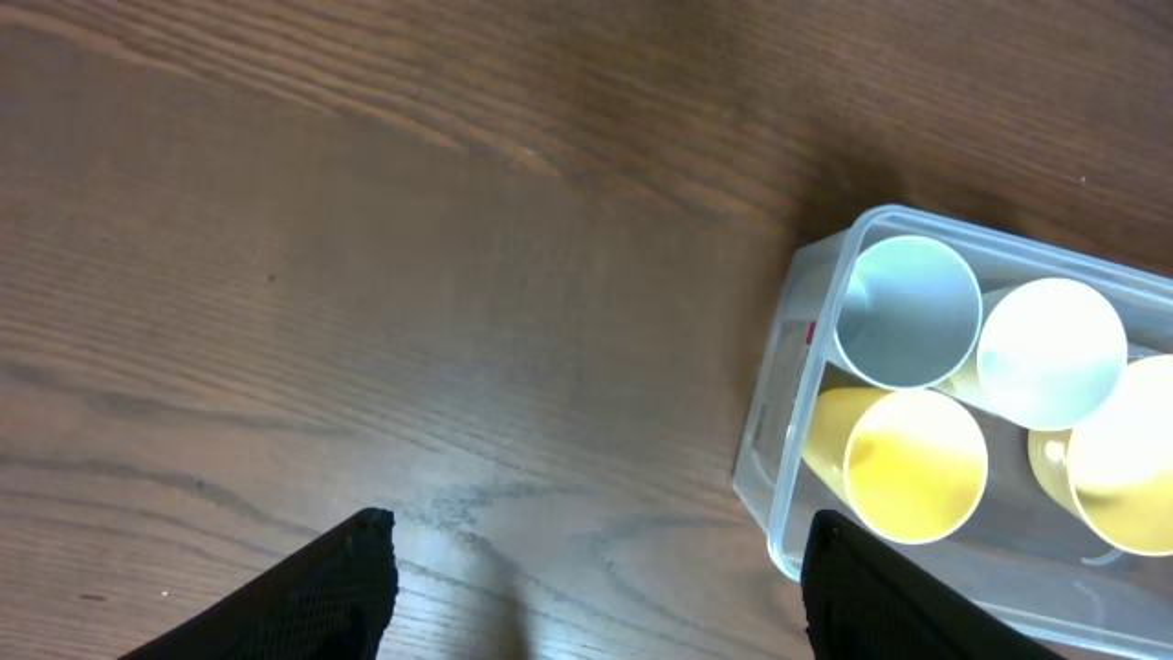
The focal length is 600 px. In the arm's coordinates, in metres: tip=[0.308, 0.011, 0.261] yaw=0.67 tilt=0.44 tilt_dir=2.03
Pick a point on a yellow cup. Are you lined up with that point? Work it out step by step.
Yellow cup: at (893, 451)
Going straight down, the gripper lands at: (546, 375)
Offset right in the picture ≈ 0.189 m
Offset up in the picture ≈ -0.037 m
Picture right, in the arm's axes = (cos(yaw), sin(yaw)) = (cos(0.67), sin(0.67)) = (0.784, 0.621)
Picture up, in the arm's axes = (-sin(yaw), cos(yaw)) = (-0.621, 0.784)
Move = offset right × picture right + offset up × picture up = 0.189 × (0.784, 0.621) + (-0.037) × (-0.621, 0.784) = (0.171, 0.088) m
Goal = tip + move = (0.308, 0.011) + (0.171, 0.088) = (0.479, 0.099) m
Distance to move = √(0.171² + 0.088²) = 0.192 m
Lined up (within 0.02 m)? 0.192 ≥ 0.02, so no
